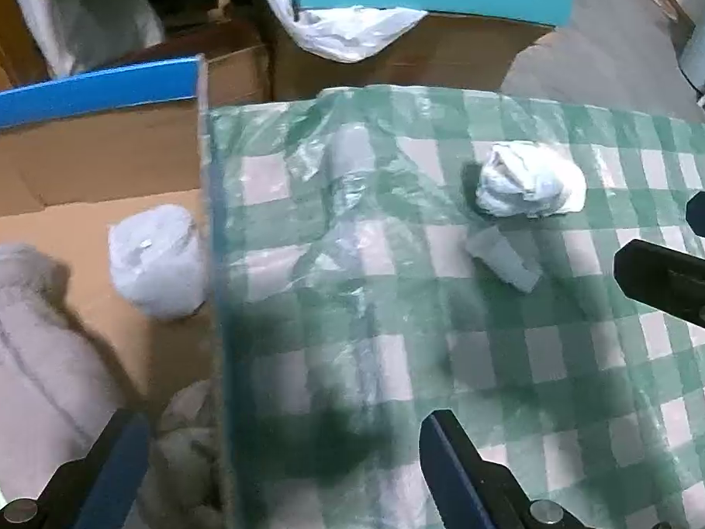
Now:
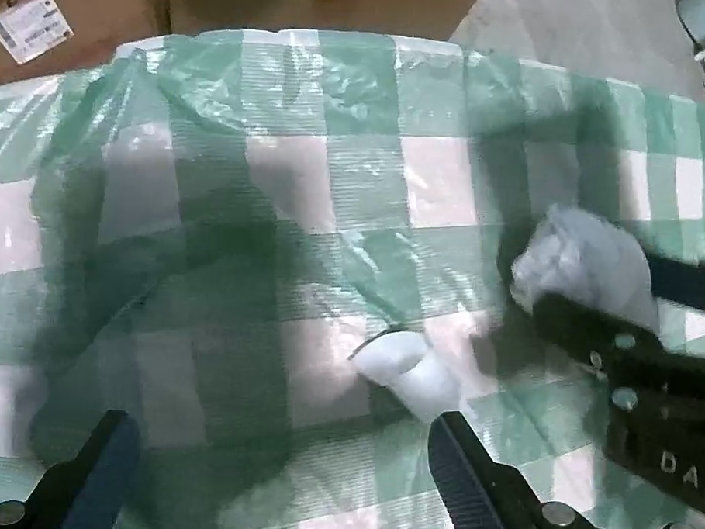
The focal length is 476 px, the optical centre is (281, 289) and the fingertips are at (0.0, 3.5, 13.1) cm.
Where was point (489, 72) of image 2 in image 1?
[513, 105]
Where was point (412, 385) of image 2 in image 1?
[501, 259]
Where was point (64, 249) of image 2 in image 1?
[306, 187]
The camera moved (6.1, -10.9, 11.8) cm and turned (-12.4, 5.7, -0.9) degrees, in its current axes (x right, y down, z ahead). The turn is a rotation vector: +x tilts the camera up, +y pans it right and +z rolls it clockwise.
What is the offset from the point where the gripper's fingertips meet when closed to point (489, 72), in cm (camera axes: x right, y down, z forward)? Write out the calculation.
In image 1: (513, 105)
Lens distortion: too large to triangulate
Estimated depth: about 16.7 cm
Right of the camera: about 8.5 cm
Down from the camera: about -8.9 cm
From the fingertips = (right, down, depth) - fingertips = (8.5, -8.9, 16.7) - (0.0, 3.5, 13.1) = (8.5, -12.4, 3.6) cm
Between the fingers? no
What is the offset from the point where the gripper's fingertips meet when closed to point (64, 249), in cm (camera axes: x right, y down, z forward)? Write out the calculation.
In image 1: (306, 187)
Lens distortion: too large to triangulate
Estimated depth: about 14.6 cm
Right of the camera: about -7.2 cm
Down from the camera: about -1.3 cm
From the fingertips = (right, down, depth) - fingertips = (-7.2, -1.3, 14.6) - (0.0, 3.5, 13.1) = (-7.2, -4.8, 1.5) cm
Between the fingers? no
